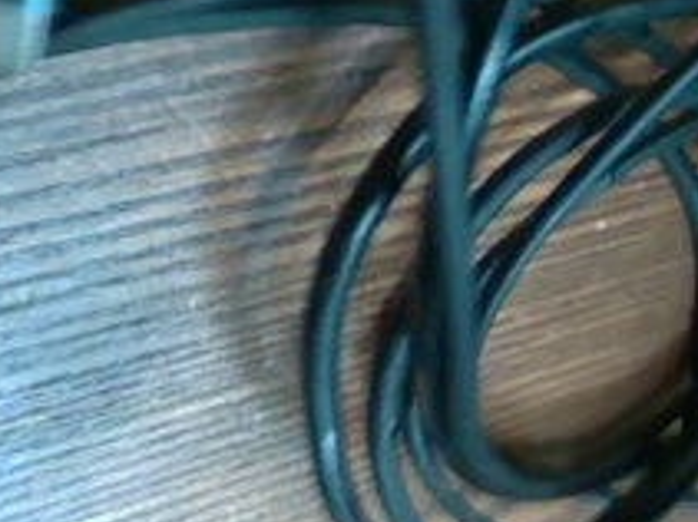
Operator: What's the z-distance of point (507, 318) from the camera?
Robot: approximately 17.8 cm
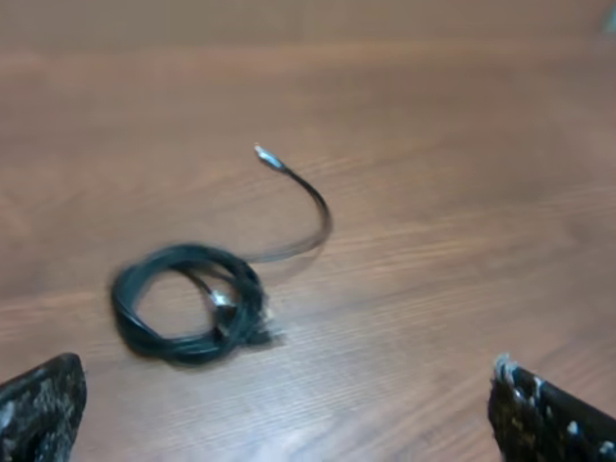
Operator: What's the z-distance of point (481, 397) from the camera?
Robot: approximately 36.7 cm
